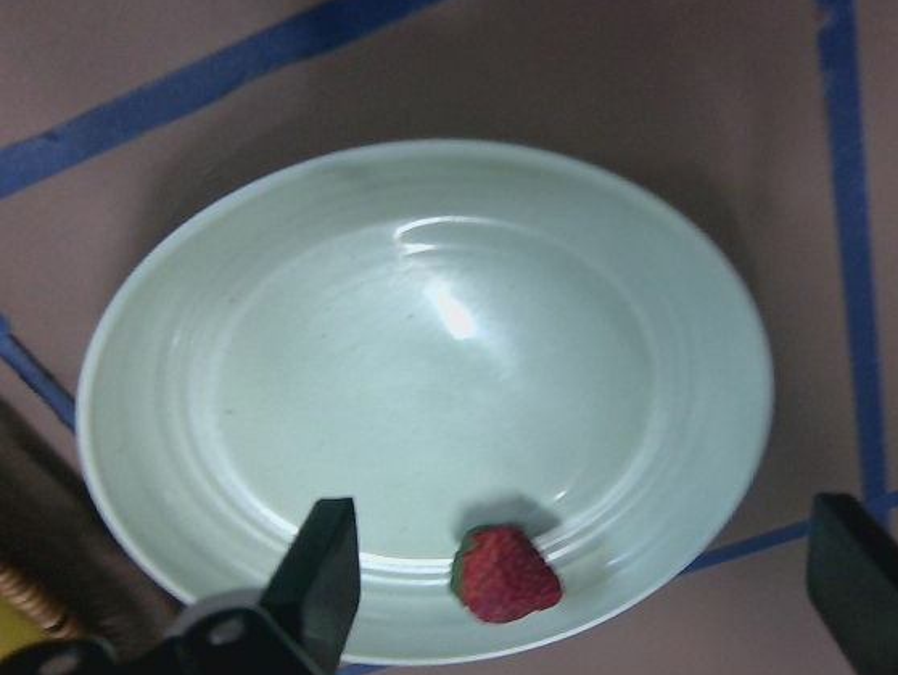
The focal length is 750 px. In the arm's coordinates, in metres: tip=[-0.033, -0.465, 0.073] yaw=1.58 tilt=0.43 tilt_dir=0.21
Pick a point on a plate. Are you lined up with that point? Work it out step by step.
Plate: at (453, 334)
Going straight down, the gripper lands at: (545, 307)
Gap right in the image ≈ -0.028 m
Gap up in the image ≈ -0.007 m
Image right, in the arm's axes = (cos(yaw), sin(yaw)) = (cos(1.58), sin(1.58)) = (-0.009, 1.000)
Image up, in the arm's axes = (-sin(yaw), cos(yaw)) = (-1.000, -0.009)
Move = gap right * image right + gap up * image up = -0.028 * (-0.009, 1.000) + (-0.007) * (-1.000, -0.009) = (0.007, -0.028) m
New position = tip + move = (-0.033, -0.465) + (0.007, -0.028) = (-0.026, -0.493) m
Distance to move = sqrt(0.007^2 + (-0.028)^2) = 0.029 m
Lined up (within 0.02 m)? 0.029 >= 0.02, so no
